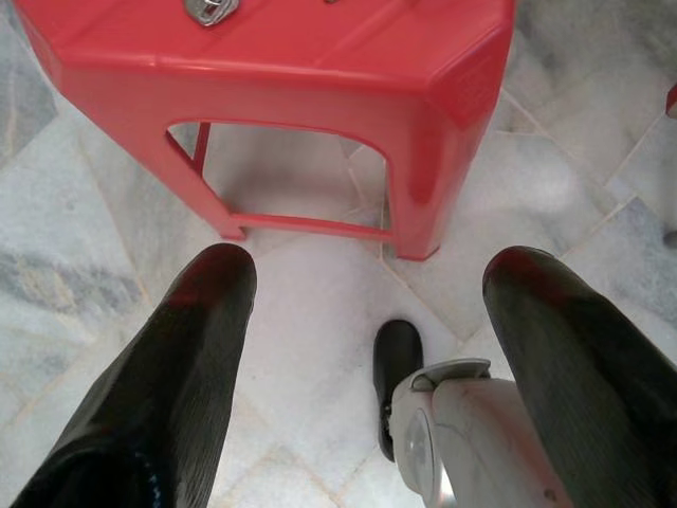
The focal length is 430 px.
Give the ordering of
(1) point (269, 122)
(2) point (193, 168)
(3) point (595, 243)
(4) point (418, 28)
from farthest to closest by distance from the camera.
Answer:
(3) point (595, 243), (2) point (193, 168), (1) point (269, 122), (4) point (418, 28)

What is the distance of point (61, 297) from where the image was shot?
0.670 m

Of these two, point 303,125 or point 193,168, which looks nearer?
point 303,125

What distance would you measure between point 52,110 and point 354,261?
1.853ft

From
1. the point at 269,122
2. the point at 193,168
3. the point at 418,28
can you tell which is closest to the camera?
the point at 418,28

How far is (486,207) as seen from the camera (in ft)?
2.112

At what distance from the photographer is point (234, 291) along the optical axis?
0.088 metres

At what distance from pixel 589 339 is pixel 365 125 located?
187 millimetres

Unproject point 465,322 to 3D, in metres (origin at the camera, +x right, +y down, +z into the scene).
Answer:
(0.182, 0.102, 0.627)

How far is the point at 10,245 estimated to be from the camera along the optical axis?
687 millimetres

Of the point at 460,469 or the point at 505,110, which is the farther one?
the point at 505,110

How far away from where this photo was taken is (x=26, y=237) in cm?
68.5

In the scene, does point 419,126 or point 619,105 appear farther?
point 619,105

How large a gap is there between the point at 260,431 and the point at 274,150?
0.427 meters

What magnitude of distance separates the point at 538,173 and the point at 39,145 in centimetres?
80.6

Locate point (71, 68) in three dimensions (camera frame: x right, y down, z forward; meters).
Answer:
(-0.146, -0.099, 0.226)

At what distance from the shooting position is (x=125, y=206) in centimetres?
67.3

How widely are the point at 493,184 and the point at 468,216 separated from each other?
63 mm

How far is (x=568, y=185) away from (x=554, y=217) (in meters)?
0.054

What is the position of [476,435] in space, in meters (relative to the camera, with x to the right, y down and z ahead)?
(0.067, 0.091, 0.212)

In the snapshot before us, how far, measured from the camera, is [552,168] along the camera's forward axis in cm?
64.4

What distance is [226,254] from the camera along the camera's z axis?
0.098m

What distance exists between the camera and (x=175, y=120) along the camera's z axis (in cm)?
25.9
